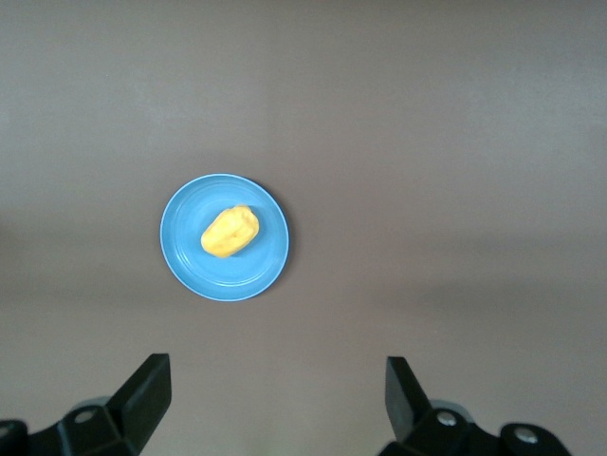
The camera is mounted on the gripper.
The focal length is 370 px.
From the camera's view, to which side is the yellow potato displaced from the gripper, right or left?
[A] right
[B] left
-> B
Could a small leftward step, from the camera's view, help line the gripper up with the yellow potato?
[A] no
[B] yes
-> B
